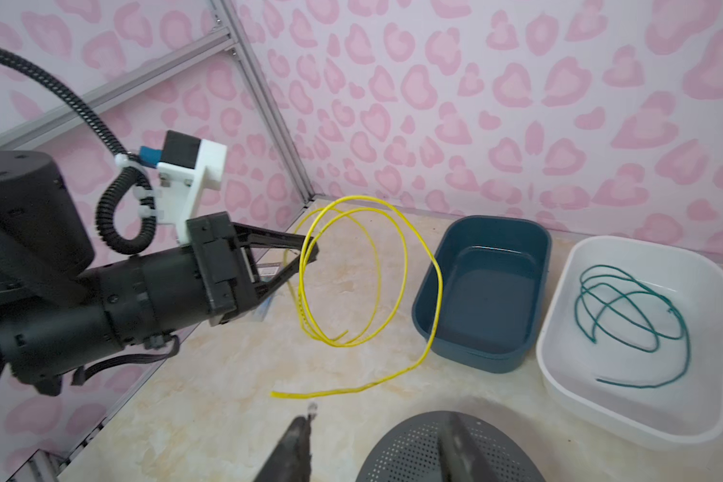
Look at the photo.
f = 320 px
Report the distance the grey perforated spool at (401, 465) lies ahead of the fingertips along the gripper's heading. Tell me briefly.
About 145 mm along the axis.
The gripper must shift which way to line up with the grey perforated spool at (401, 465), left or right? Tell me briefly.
Right, judging by the image.
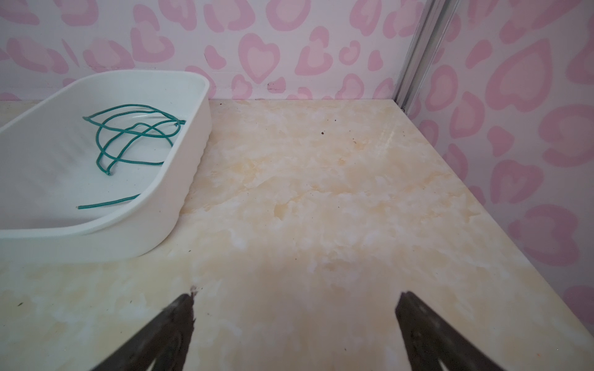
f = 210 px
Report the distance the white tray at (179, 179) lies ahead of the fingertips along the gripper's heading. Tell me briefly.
About 116 mm along the axis.
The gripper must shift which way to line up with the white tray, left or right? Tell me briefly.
Left, judging by the image.
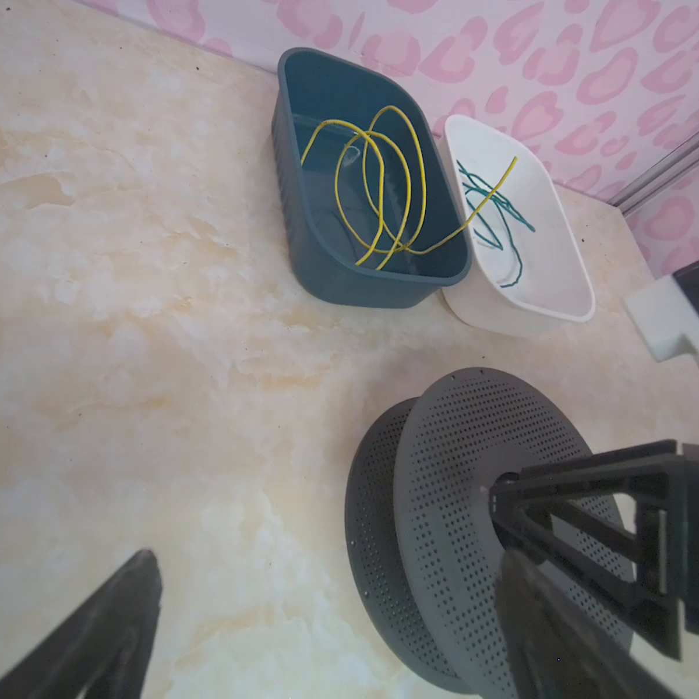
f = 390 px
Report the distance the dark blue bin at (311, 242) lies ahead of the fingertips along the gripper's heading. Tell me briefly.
About 231 mm along the axis.
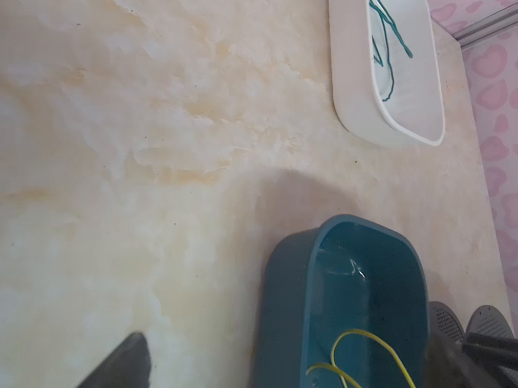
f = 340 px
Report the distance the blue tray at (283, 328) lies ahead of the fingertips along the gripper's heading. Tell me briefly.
About 100 mm along the axis.
